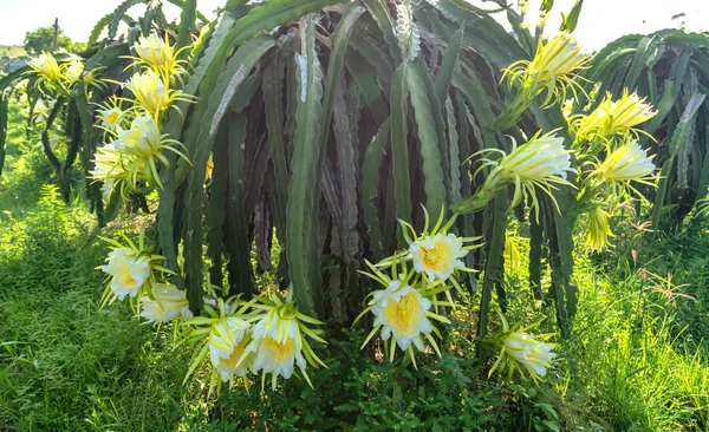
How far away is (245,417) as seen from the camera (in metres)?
1.19

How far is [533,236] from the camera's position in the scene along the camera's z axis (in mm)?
1267

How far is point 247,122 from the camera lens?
3.99ft

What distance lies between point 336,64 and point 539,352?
72 centimetres

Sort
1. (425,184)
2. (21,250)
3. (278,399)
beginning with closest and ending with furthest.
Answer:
(425,184) → (278,399) → (21,250)

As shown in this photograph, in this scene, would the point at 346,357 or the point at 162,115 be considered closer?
the point at 162,115

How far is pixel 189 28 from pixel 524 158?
37.8 inches

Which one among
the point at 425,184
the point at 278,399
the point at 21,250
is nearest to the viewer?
the point at 425,184

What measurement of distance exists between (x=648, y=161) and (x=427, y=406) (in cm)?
66

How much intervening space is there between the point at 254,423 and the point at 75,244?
4.85 feet

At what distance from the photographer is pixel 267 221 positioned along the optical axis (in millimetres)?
1368

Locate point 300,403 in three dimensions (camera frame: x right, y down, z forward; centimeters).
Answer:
(-12, 40, 111)

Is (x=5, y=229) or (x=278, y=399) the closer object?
(x=278, y=399)

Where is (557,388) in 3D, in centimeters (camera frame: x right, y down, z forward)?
(52, 45, 134)

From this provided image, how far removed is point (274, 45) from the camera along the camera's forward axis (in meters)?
1.14

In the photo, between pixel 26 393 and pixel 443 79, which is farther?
pixel 26 393

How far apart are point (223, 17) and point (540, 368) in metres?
1.02

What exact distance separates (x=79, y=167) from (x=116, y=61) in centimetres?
154

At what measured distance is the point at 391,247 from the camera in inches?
45.3

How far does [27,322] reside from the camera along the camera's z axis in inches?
67.7

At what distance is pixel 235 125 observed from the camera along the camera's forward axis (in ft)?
3.67

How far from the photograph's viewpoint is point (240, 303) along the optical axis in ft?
3.23

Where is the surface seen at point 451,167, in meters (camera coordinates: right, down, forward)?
(0.19, -0.10, 1.02)
